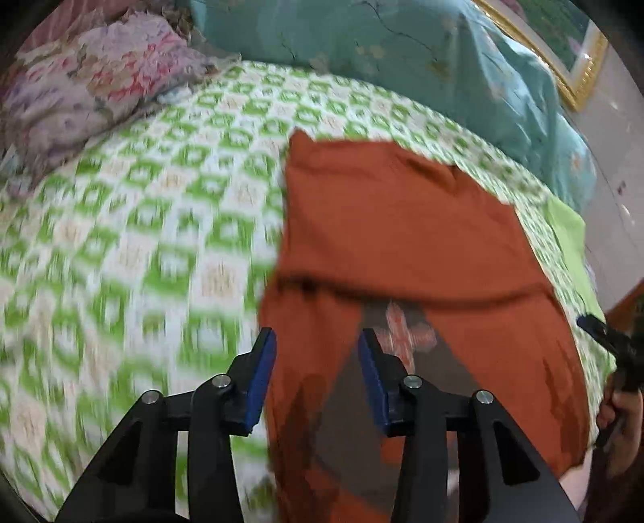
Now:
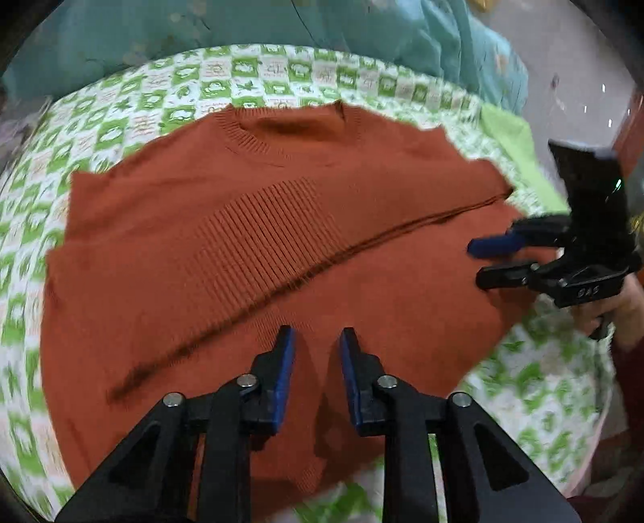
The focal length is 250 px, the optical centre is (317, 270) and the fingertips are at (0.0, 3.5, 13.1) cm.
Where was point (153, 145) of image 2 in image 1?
[344, 141]
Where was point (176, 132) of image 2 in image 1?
[359, 141]
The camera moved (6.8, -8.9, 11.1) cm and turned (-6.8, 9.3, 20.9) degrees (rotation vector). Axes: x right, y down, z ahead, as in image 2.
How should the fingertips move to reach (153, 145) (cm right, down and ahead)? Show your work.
Match in image 1: (344, 141)
Lens distortion: too large to triangulate
Estimated depth ≈ 17.2 cm
Right of the camera ≈ -15.1 cm
Down from the camera ≈ -11.6 cm
From the fingertips = (right, down, depth) − fingertips = (-15.1, -11.6, 17.2) − (0.0, 3.5, 13.1) = (-15.1, -15.1, 4.1) cm
Between the fingers? no
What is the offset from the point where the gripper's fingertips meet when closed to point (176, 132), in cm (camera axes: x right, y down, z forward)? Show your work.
Match in image 1: (359, 141)
Lens distortion: too large to triangulate
Estimated depth ≈ 18.2 cm
Right of the camera ≈ -13.3 cm
Down from the camera ≈ -13.1 cm
From the fingertips = (right, down, depth) − fingertips = (-13.3, -13.1, 18.2) − (0.0, 3.5, 13.1) = (-13.3, -16.6, 5.1) cm
Between the fingers? no
